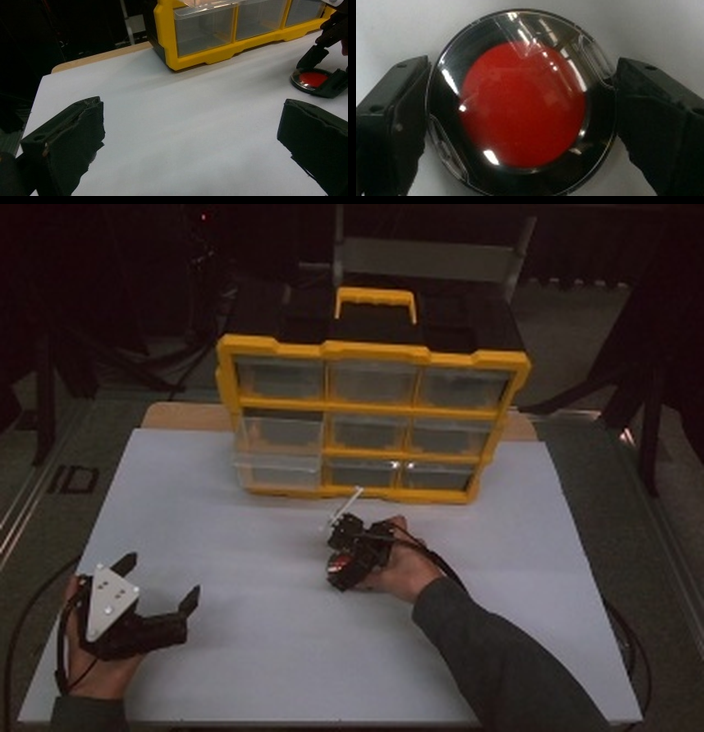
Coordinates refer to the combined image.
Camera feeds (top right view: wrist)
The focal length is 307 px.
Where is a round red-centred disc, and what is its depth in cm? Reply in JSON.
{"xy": [524, 106], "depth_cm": 8.3}
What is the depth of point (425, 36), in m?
0.107
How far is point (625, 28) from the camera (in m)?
0.108
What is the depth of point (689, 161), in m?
0.065
